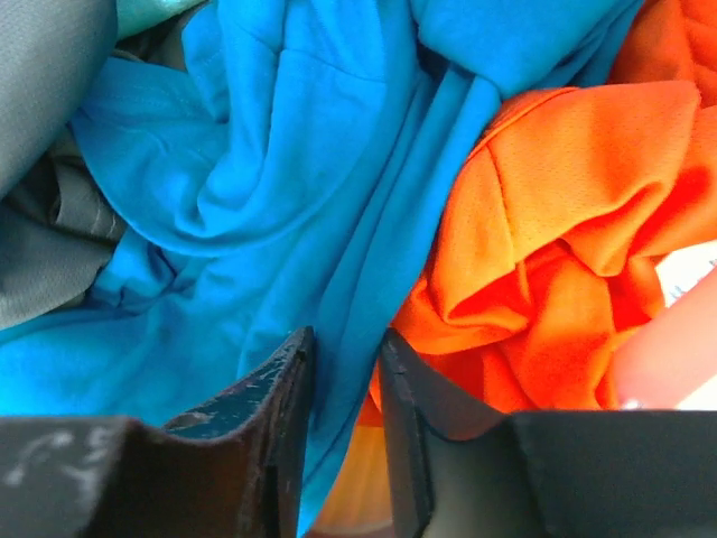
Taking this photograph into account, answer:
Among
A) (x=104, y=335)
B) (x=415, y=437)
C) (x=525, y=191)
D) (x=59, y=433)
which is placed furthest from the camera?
(x=104, y=335)

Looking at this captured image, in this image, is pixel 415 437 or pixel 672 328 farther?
pixel 672 328

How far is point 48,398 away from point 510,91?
172 millimetres

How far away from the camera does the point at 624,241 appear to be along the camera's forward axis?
12.3 centimetres

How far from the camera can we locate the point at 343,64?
0.123m

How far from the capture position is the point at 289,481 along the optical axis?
0.083 m

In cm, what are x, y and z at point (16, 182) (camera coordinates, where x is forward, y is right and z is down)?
(12.2, -9.6, -2.5)

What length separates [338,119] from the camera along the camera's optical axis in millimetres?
128

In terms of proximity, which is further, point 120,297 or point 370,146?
point 120,297

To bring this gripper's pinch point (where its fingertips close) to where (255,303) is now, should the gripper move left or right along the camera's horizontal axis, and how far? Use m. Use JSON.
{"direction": "left", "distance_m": 0.031}

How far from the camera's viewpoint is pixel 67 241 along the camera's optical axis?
0.140m

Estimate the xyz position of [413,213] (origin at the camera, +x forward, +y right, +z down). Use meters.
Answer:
(0.134, 0.017, -0.018)

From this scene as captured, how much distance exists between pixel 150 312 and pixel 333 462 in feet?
0.277

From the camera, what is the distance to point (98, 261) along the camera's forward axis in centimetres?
14.8

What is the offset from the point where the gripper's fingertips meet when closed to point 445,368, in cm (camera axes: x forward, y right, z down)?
(1.6, 3.6, 1.6)

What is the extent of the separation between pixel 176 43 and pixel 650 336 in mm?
213

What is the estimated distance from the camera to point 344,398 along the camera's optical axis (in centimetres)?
13.1

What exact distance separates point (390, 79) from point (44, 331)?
0.136 meters

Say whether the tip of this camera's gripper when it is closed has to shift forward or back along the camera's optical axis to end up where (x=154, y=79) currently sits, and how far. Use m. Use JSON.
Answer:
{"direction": "forward", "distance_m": 0.030}

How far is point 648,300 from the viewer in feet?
0.464

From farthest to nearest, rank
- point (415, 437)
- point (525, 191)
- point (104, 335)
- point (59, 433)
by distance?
point (104, 335)
point (525, 191)
point (415, 437)
point (59, 433)

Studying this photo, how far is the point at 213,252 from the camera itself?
0.464ft

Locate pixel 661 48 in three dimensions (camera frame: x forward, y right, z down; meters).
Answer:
(0.148, 0.103, -0.076)

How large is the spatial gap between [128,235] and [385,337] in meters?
0.099

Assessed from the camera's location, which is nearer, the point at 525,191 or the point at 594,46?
the point at 525,191

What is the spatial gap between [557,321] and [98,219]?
15.7 cm

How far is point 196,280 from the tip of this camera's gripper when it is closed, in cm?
6.0
